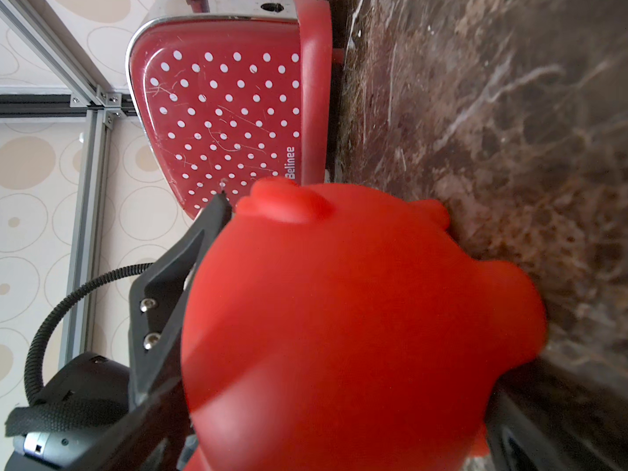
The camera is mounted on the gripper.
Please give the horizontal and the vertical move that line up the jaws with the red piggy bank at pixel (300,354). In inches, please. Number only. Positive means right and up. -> -0.4, +1.1
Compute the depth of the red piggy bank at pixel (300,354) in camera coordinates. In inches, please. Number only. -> 2.9
